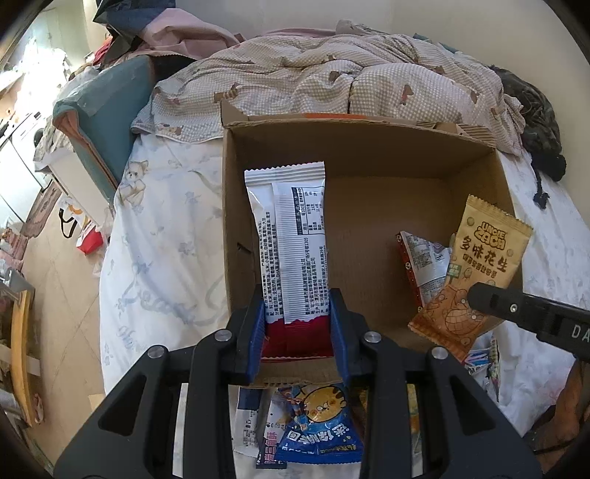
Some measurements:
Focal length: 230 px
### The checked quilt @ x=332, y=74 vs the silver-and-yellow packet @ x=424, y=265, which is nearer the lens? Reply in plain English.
In the comparison between the checked quilt @ x=332, y=74 and the silver-and-yellow packet @ x=424, y=265, the closer to the camera is the silver-and-yellow packet.

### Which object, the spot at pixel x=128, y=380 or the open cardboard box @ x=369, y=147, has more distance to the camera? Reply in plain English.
Of the spot at pixel x=128, y=380 and the open cardboard box @ x=369, y=147, the one farther from the camera is the open cardboard box @ x=369, y=147.

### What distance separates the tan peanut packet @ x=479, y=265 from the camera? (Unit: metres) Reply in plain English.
The tan peanut packet @ x=479, y=265 appears at a camera distance of 0.118 m.

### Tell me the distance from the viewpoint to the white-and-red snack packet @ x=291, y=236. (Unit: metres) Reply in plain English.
The white-and-red snack packet @ x=291, y=236 has a depth from the camera of 0.108 m.

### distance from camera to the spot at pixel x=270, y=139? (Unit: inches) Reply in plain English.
Seen from the camera, the spot at pixel x=270, y=139 lies at a depth of 6.6 in.

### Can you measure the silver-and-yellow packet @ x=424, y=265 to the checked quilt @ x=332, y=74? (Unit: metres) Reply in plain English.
The segment joining the silver-and-yellow packet @ x=424, y=265 and the checked quilt @ x=332, y=74 has a length of 0.429 m.

